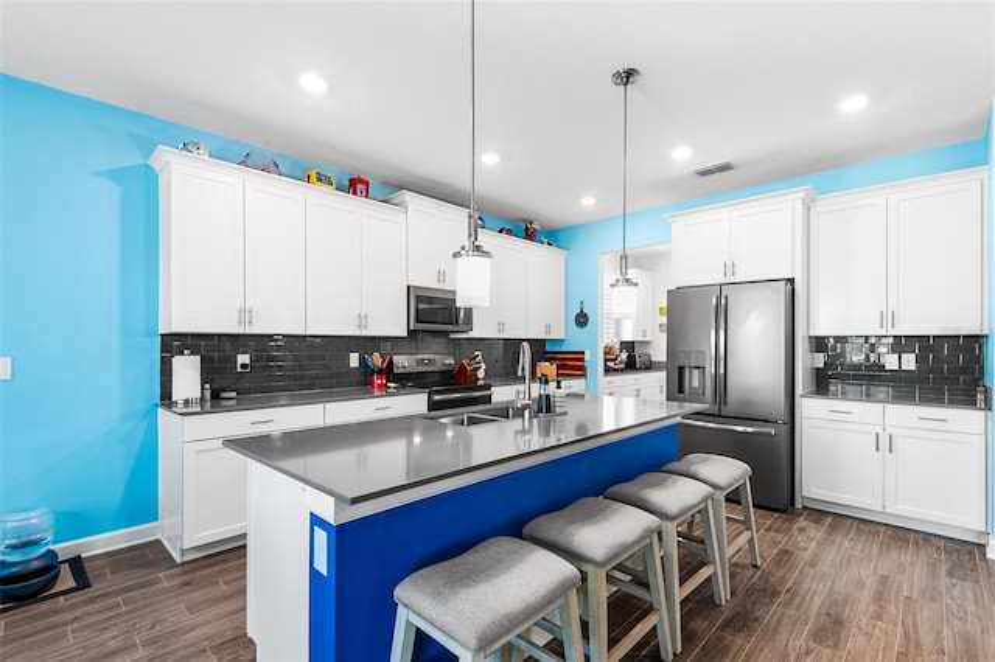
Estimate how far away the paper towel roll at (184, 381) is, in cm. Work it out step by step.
Endpoints: (186, 354), (186, 401)
True span ≈ 29.6 cm
Span in the image = 401 - 354 = 47 px
Focal length ≈ 490 px
Distance from the camera = focal length × true span / span in the image = 490 × 29.6 / 47 = 308.6 cm
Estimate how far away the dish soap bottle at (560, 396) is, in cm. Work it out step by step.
Endpoints: (558, 378), (560, 413)
True span ≈ 19.1 cm
Span in the image = √((560 - 558)² + (413 - 378)²) = 35 px
Distance from the camera = focal length × true span / span in the image = 490 × 19.1 / 35 = 267.4 cm
